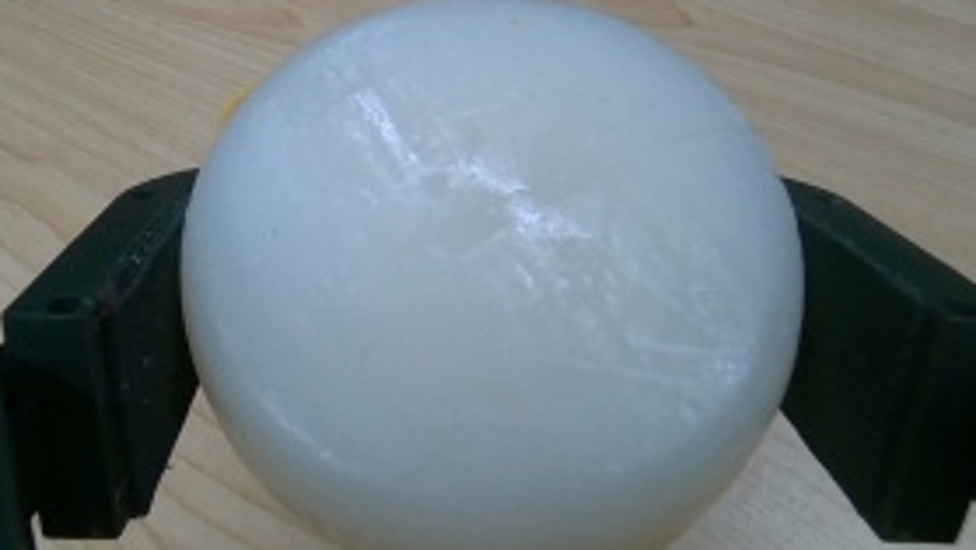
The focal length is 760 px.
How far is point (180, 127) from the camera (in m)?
0.255
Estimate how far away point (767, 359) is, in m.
0.073
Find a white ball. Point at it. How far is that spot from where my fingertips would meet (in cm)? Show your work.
Where the fingertips would meet: at (467, 250), depth: about 11.2 cm
White ball: at (494, 246), depth: about 7.4 cm
Ahead = object depth - fingertip depth = 7.4 - 11.2 = -3.8 cm
Right of the fingertips: about 0.0 cm
Down from the fingertips: about -0.3 cm
Straight-line distance = sqrt(ahead^2 + right^2 + down^2) = sqrt((-3.8)^2 + 0.0^2 + (-0.3)^2) = 3.8 cm
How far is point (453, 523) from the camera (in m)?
0.069
